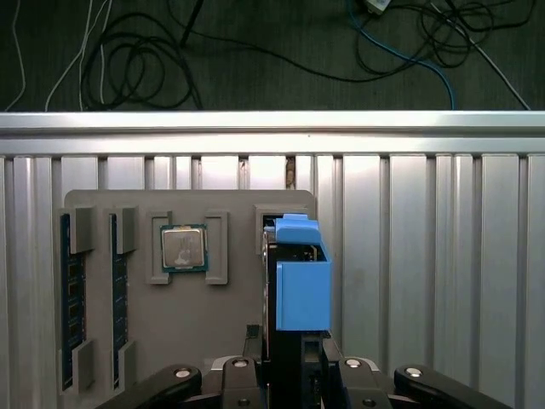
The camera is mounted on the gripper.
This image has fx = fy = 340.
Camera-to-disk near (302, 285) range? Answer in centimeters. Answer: 12.1
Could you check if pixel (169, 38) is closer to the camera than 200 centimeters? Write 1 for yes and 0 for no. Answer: 1
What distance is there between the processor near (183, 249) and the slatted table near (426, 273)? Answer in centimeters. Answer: 20.5
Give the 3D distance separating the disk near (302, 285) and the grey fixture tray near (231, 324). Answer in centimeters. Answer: 17.8
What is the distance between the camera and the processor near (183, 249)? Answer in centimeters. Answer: 26.5
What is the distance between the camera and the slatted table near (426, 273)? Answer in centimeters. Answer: 28.8
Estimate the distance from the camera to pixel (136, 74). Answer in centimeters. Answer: 112.2
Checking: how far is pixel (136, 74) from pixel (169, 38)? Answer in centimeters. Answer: 16.3
